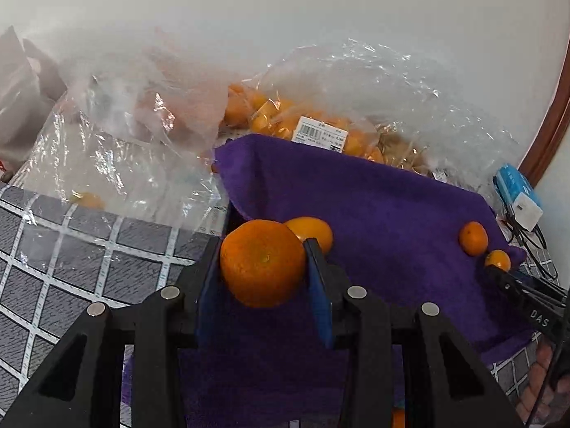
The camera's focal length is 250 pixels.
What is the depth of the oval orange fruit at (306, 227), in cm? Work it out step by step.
Actual size ~ 3.4 cm
Edge pixels: (291, 219), (333, 242)
Size in the image = sqrt((333 - 291)**2 + (242 - 219)**2) = 48 px
Distance from the camera = focal length * actual size / size in the image = 250 * 3.4 / 48 = 17.7 cm
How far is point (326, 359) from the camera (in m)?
0.122
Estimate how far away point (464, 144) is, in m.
0.300
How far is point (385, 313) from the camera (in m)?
0.063
